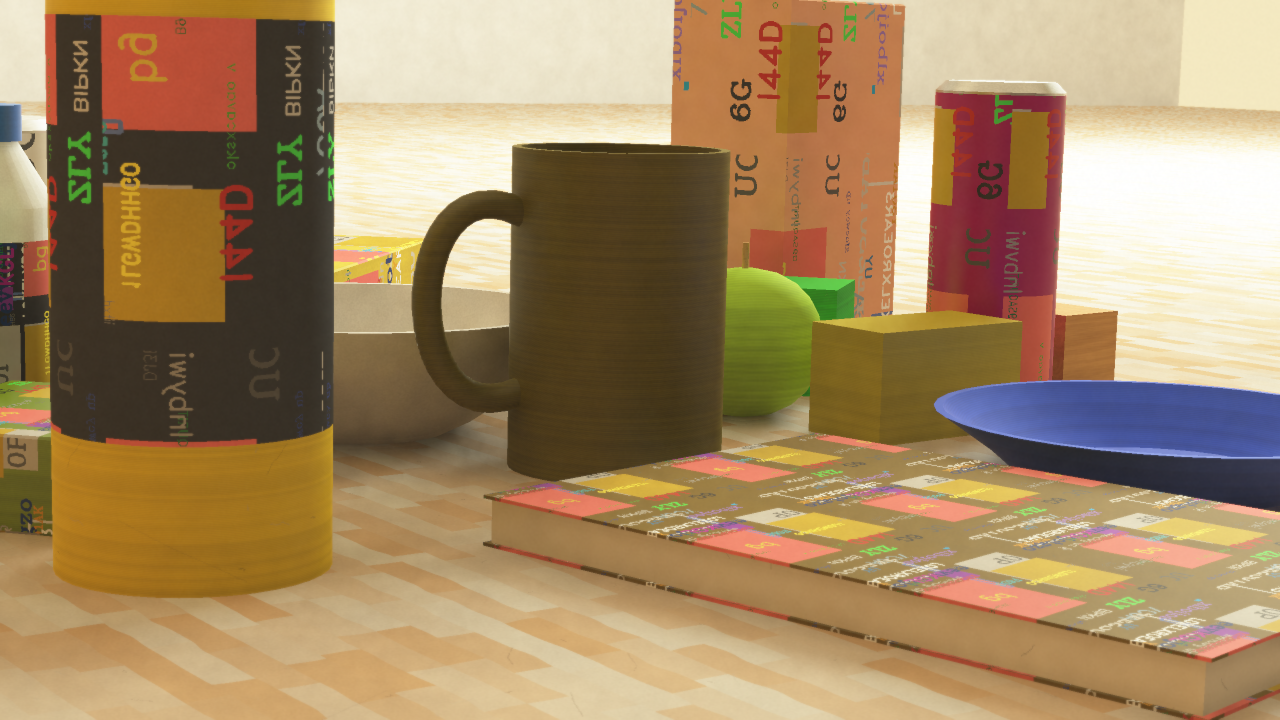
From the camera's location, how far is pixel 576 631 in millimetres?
551

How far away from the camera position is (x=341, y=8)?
4698mm

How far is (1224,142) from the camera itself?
374.1 centimetres

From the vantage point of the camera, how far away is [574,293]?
72.4 centimetres

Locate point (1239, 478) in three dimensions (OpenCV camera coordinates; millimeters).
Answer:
(189, 37, 695)

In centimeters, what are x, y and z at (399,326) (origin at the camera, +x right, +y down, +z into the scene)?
(-9.7, -1.4, 88.9)

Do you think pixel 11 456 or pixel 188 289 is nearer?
pixel 188 289

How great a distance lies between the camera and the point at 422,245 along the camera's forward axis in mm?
728

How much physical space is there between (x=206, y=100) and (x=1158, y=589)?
0.881ft

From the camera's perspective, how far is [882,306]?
3.441ft

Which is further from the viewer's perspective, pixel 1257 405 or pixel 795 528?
pixel 1257 405

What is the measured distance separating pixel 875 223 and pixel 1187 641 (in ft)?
1.810

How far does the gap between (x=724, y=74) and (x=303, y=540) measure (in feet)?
1.465

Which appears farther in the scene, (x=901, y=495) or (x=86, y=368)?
(x=901, y=495)

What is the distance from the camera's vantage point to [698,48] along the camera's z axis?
98.8 centimetres

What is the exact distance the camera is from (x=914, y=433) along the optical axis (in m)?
0.825

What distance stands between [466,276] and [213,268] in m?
0.798
